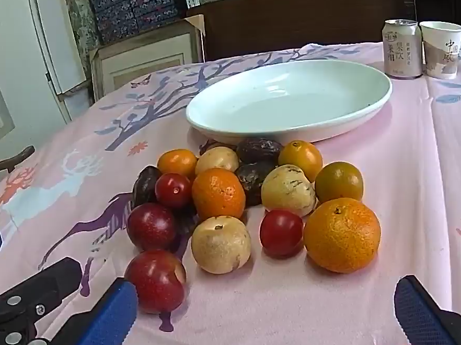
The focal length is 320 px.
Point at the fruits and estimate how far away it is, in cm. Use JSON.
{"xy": [237, 208], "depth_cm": 23.5}
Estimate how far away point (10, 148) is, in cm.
107.4
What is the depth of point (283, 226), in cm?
21.1
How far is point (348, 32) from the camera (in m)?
1.125
